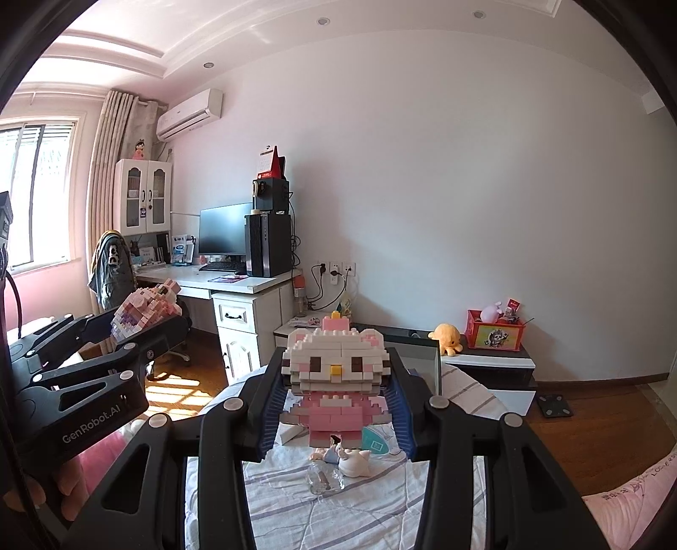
[request] distance from camera to the red box at 495,334?
[reply] 1.21 m
[request] Determine the additional camera distance of point 135,247 over point 520,109.
[reply] 0.85 m
[request] Find the distance between the yellow plush toy at 449,336 and the camera.
[reply] 1.22 m
[request] What's the camera depth reading for point 359,311?
[reply] 1.67 m
[request] Can you measure point 301,160 to the yellow plush toy at 449,336?
[reply] 1.42 m
[request] Check which of point 211,120 and the low cabinet at 487,361 is farther from the camera.
[reply] point 211,120
